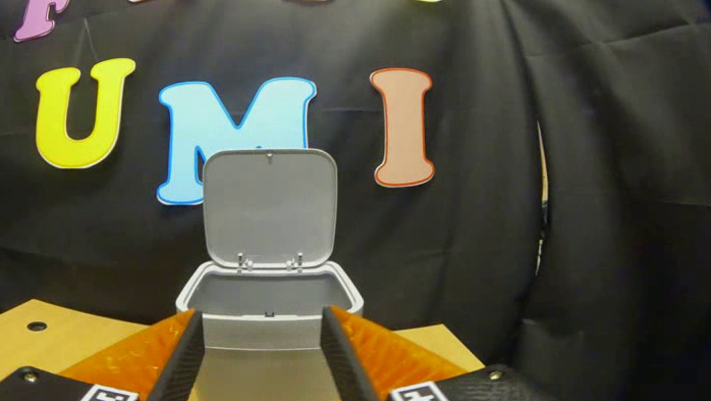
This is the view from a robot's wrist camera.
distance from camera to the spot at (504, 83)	73.5 centimeters
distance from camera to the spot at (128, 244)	58.7 centimeters
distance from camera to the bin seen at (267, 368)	26.6 centimeters
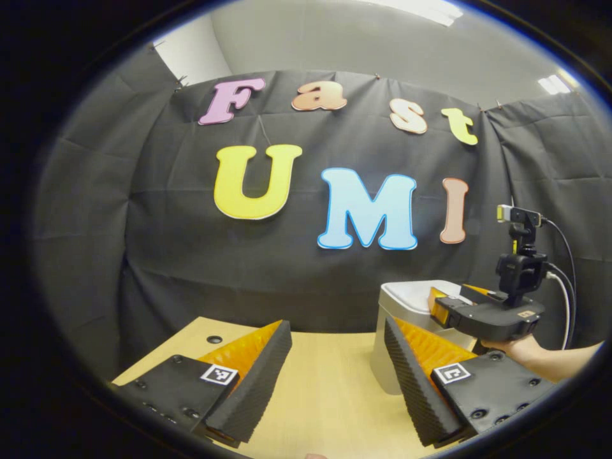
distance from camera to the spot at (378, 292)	74.7 centimeters
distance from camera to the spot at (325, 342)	66.0 centimeters
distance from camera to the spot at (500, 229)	71.6 centimeters
